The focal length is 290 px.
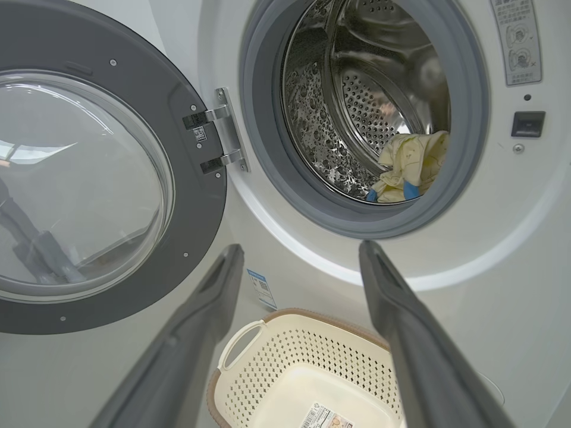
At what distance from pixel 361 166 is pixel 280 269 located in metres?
0.266

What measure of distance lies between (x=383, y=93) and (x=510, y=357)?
0.518 meters

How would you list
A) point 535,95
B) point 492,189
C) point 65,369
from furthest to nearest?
point 65,369
point 492,189
point 535,95

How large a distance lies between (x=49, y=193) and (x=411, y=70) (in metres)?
0.630

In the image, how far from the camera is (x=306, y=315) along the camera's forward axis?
1.758ft

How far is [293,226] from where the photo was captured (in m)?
0.515

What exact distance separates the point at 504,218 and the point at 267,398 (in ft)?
1.669

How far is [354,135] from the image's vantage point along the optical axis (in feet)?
2.042

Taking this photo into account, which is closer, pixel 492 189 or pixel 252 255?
pixel 492 189

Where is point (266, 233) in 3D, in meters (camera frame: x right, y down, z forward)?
(-0.037, 0.036, 0.549)

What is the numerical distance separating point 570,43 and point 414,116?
0.423m

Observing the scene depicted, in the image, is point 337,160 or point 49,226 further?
point 337,160

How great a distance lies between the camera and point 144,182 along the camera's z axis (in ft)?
1.378

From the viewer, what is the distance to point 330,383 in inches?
21.67

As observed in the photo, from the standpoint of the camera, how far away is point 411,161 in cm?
46.7

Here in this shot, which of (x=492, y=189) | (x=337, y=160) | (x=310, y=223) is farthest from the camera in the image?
(x=337, y=160)

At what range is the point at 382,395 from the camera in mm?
484

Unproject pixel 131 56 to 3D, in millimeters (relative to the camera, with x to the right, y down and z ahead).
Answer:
(-195, -198, 371)

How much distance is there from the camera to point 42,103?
1.097 feet

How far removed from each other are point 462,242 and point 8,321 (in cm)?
59.6

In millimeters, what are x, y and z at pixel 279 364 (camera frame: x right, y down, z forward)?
(-13, 298, 578)

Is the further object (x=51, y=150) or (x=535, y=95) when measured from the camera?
(x=51, y=150)

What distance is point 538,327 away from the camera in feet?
0.957
